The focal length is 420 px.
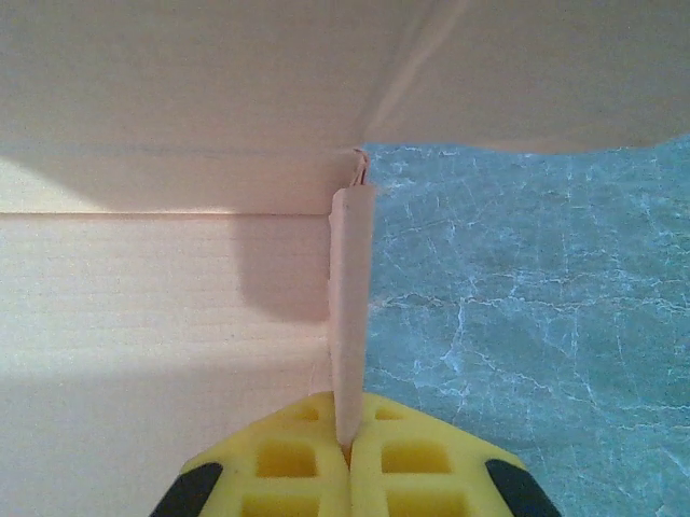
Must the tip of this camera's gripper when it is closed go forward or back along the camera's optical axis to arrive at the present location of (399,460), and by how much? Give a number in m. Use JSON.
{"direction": "back", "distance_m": 0.022}

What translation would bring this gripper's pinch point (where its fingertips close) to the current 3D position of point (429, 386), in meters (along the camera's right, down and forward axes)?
(0.051, 0.049, 0.178)

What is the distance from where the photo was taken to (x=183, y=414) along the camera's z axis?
10.7cm

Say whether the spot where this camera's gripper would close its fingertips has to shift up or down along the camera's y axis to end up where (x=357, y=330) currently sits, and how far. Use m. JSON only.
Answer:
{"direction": "up", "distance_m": 0.024}

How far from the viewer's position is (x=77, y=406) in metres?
0.106

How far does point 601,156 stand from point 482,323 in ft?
0.503

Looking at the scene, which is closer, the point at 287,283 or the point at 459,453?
the point at 459,453

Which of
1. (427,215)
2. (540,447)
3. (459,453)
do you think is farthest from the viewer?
(427,215)

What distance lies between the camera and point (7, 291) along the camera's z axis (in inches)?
4.20

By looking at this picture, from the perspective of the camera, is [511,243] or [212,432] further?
[511,243]

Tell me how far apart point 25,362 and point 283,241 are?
72mm

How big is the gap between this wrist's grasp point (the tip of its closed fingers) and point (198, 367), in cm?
4.2

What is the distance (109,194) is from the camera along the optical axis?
10.5cm

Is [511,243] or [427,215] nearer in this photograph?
[511,243]

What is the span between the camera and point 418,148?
358 millimetres

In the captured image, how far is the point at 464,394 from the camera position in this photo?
0.862 ft

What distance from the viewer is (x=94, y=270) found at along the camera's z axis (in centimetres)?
10.8

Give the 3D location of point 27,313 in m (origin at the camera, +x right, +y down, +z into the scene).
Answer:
(-0.082, 0.015, 0.107)

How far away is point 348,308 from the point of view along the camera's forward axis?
0.212 ft

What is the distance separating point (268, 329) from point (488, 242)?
0.752 feet

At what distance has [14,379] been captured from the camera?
0.106 metres

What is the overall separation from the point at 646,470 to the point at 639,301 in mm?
95

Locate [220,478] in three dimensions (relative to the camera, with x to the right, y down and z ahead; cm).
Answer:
(-1.9, 3.2, 6.0)

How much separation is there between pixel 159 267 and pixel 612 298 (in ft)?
0.865

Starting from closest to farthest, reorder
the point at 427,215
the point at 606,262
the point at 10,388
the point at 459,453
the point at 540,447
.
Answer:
1. the point at 459,453
2. the point at 10,388
3. the point at 540,447
4. the point at 606,262
5. the point at 427,215

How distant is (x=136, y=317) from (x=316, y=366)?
0.157 ft

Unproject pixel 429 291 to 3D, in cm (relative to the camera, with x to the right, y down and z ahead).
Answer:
(5.7, 2.6, 29.9)
